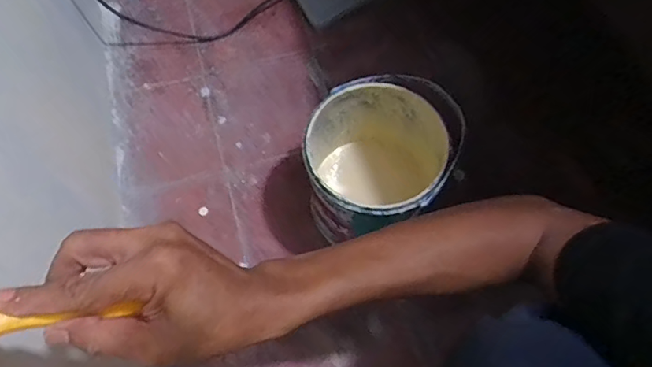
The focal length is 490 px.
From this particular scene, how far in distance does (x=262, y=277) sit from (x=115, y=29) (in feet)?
2.52

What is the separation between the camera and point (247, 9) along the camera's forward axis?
3.043 feet

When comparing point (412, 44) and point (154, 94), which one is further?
point (412, 44)

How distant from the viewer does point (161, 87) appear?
863 millimetres

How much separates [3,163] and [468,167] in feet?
2.10

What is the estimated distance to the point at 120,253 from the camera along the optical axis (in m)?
0.28

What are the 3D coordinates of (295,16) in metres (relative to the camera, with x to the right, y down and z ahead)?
(-0.056, -0.311, 0.909)

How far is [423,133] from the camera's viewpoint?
26.77 inches

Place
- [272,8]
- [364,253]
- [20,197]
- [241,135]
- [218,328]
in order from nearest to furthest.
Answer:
[218,328] < [364,253] < [20,197] < [241,135] < [272,8]

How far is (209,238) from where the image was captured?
75.5 centimetres

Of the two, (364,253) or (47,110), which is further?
(47,110)

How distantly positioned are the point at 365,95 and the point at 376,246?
0.34m

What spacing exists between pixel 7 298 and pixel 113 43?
74.0 cm

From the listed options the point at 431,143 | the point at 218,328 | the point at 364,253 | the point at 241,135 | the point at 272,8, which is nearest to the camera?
the point at 218,328

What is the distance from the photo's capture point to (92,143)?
0.74 meters

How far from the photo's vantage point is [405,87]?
636 mm

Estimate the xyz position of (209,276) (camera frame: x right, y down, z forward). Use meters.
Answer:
(-0.068, 0.054, 0.284)

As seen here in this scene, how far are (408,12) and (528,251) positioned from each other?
64.4cm

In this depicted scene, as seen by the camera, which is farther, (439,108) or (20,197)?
(439,108)

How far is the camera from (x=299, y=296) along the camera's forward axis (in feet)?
1.04

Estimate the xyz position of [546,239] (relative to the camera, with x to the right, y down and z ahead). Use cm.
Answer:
(17.1, 4.3, 37.7)

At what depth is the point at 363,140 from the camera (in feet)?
2.54

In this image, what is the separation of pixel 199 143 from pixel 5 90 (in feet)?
1.08
